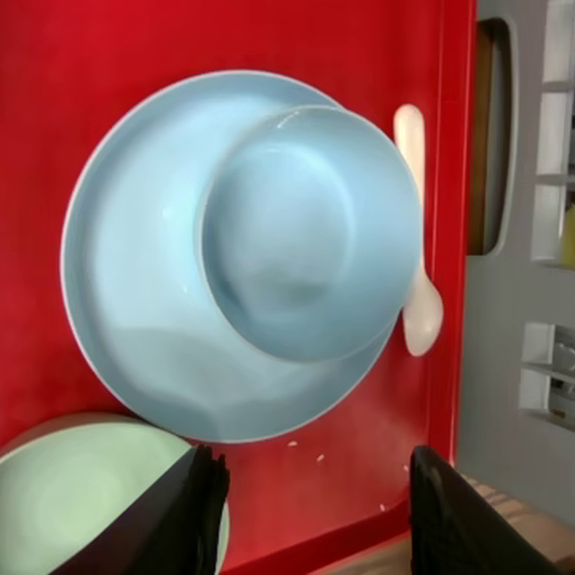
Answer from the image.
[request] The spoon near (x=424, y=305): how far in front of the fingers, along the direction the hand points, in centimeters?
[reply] The along-axis distance from the fingertips to the spoon near (x=424, y=305) works out to 22.5 cm.
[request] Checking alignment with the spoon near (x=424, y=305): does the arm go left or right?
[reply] To center on the spoon near (x=424, y=305), the arm must translate right.
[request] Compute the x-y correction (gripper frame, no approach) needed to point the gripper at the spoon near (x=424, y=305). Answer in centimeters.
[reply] The alignment correction needed for the spoon near (x=424, y=305) in the end effector's frame is 6.9 cm right and 8.5 cm down.
